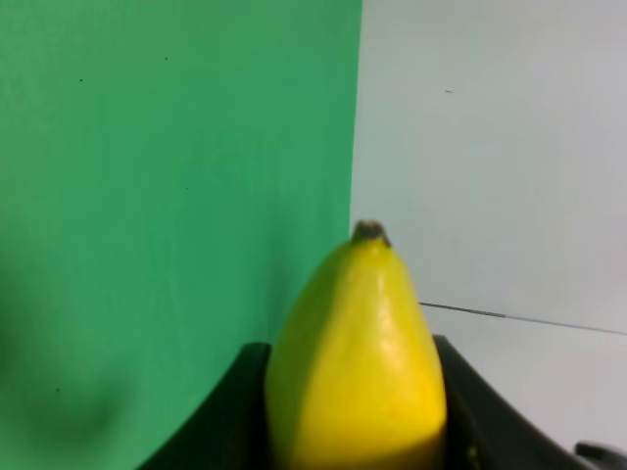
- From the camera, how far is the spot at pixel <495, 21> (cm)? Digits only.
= 57.0
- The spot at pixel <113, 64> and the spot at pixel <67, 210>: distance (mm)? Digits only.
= 72
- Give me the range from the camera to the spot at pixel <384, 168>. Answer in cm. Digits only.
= 62.0
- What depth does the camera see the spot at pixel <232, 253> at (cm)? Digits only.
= 40.3
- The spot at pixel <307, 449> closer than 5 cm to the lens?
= No.
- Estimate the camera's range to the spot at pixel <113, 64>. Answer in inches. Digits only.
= 11.0
